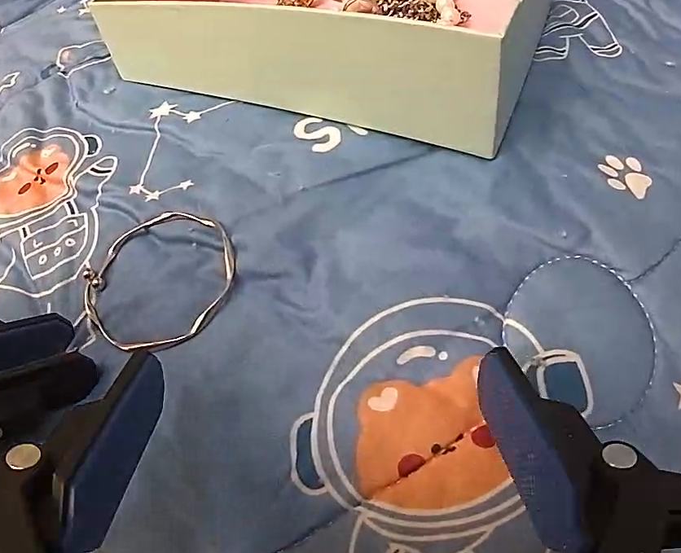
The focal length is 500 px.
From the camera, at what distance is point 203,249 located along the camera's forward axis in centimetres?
16.2

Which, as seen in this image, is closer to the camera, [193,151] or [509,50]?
[509,50]

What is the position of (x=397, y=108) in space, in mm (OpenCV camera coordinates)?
(20, -58, 168)

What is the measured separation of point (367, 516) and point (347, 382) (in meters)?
0.04

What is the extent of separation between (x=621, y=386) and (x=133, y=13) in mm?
236

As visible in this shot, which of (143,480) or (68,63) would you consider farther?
(68,63)

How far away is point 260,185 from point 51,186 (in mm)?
99

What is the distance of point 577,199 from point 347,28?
0.10 meters

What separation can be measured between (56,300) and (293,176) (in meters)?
0.10

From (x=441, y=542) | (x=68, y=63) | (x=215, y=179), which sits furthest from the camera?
(x=68, y=63)

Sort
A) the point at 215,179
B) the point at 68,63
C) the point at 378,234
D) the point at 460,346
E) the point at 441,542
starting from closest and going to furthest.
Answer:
1. the point at 441,542
2. the point at 460,346
3. the point at 378,234
4. the point at 215,179
5. the point at 68,63

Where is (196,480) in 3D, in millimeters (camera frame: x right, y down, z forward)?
(-37, 55, 122)

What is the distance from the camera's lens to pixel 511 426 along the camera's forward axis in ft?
0.33

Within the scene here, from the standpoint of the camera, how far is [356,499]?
4.63 inches

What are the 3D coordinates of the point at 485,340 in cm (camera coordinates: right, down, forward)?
(4.1, 1.9, 13.6)

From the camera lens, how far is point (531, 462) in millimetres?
88

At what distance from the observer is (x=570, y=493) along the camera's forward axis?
70 mm

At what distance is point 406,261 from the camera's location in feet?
0.50

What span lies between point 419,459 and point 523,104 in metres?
0.14

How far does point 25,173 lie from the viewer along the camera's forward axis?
198 millimetres

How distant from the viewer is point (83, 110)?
8.75 inches

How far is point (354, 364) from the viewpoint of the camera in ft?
0.45

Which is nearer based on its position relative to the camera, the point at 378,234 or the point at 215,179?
the point at 378,234
